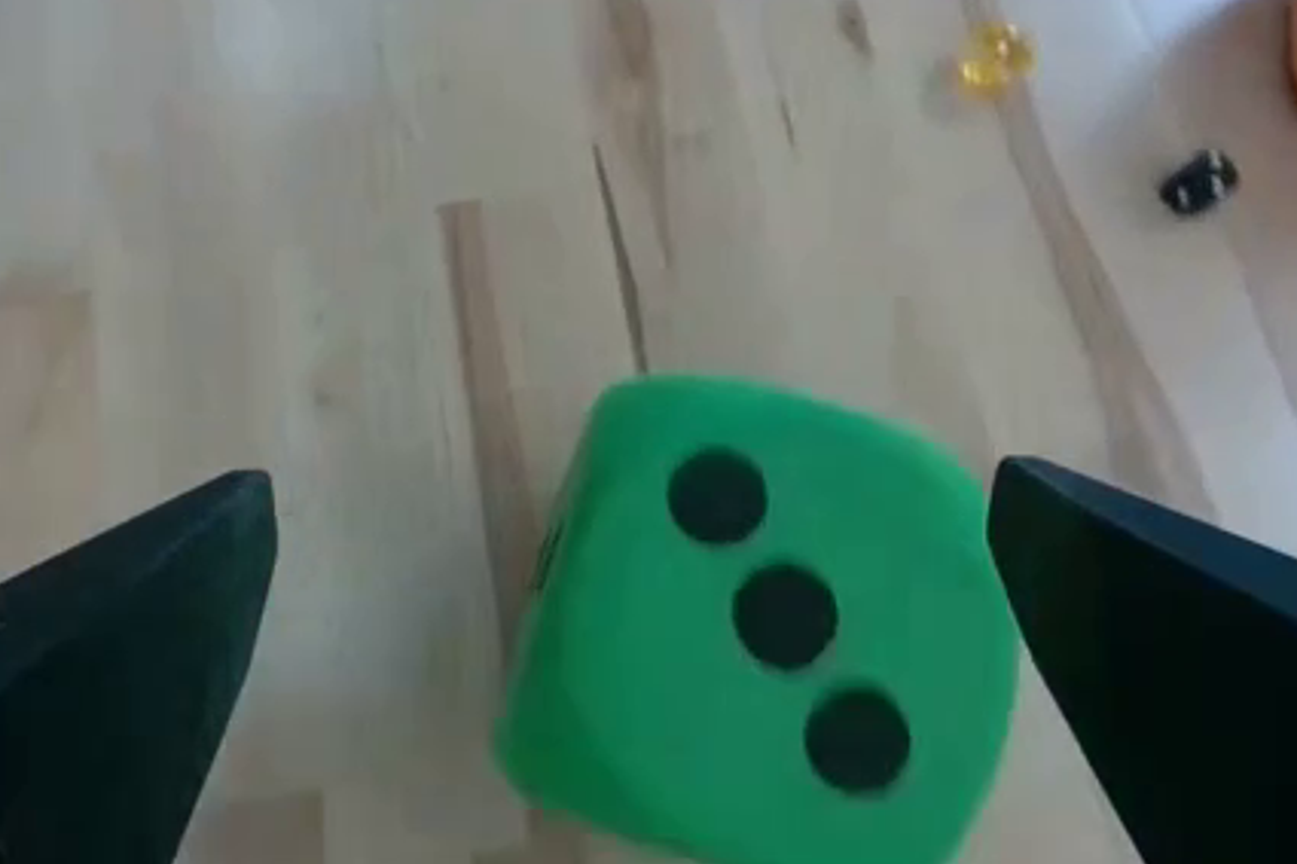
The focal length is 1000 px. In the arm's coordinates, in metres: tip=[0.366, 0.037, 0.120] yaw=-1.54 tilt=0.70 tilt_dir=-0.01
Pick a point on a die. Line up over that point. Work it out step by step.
Die: pixel (761, 633)
Going straight down, the gripper lands at: (616, 579)
Error right in the picture ≈ 0.023 m
Error up in the picture ≈ -0.008 m
Picture right, in the arm's axes = (cos(yaw), sin(yaw)) = (cos(-1.54), sin(-1.54)) = (0.031, -1.000)
Picture up, in the arm's axes = (-sin(yaw), cos(yaw)) = (1.000, 0.031)
Move = error right × picture right + error up × picture up = 0.023 × (0.031, -1.000) + (-0.008) × (1.000, 0.031) = (-0.007, -0.023) m
Target = tip + move = (0.366, 0.037) + (-0.007, -0.023) = (0.359, 0.014) m
Distance to move = √((-0.007)² + (-0.023)²) = 0.024 m
Already lined up (within 0.02 m)? 0.024 ≥ 0.02, so no
